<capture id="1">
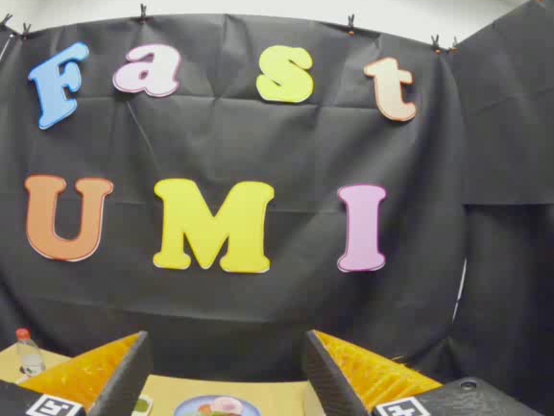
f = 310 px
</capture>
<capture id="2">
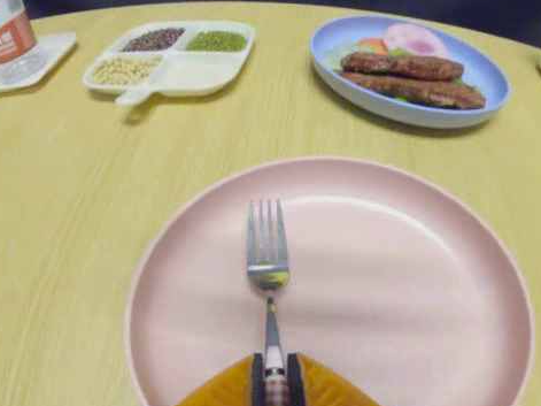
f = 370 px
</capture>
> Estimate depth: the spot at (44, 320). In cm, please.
17.8 centimeters.
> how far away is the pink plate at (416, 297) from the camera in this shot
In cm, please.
18.6 centimeters.
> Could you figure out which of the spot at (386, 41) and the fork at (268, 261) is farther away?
The spot at (386, 41).
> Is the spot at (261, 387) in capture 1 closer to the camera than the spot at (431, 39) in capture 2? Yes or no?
No.
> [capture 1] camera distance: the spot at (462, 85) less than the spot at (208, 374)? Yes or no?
No.
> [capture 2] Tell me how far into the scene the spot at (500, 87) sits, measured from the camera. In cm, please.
30.8 centimeters.
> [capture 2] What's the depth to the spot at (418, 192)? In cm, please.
21.6 centimeters.
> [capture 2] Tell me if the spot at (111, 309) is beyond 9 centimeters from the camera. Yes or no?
Yes.
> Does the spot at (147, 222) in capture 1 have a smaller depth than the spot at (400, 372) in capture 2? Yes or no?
No.
